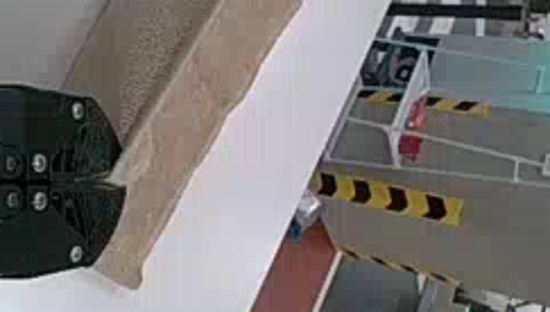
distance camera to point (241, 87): 501 millimeters
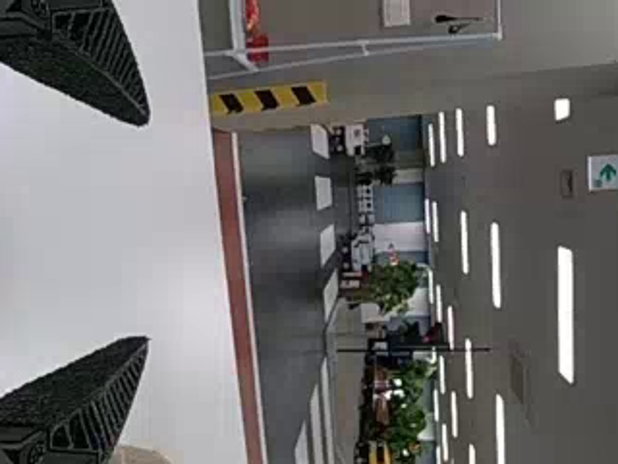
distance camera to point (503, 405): 6099 millimeters
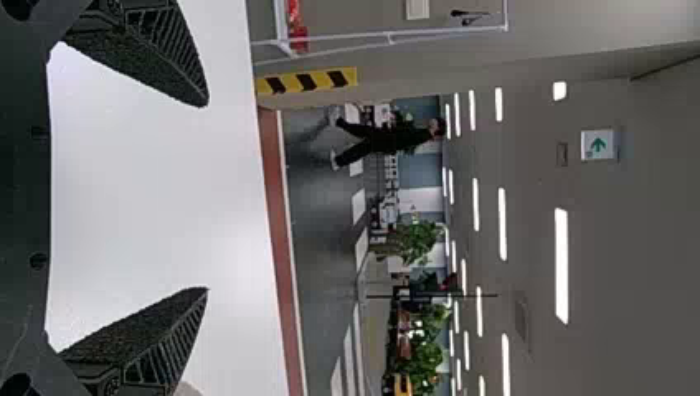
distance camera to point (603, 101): 2949 millimeters
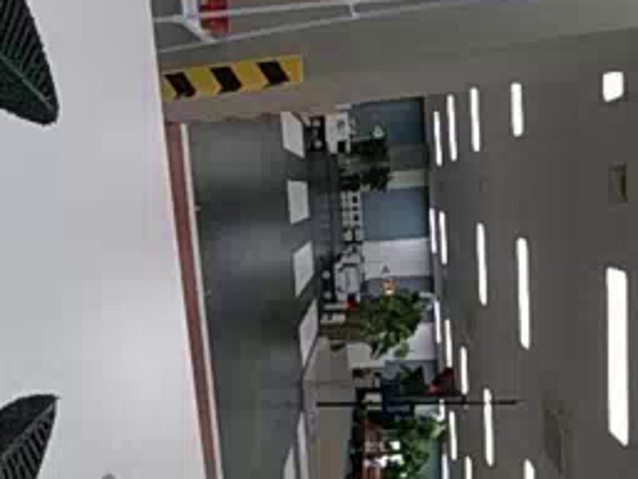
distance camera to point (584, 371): 4734 millimeters
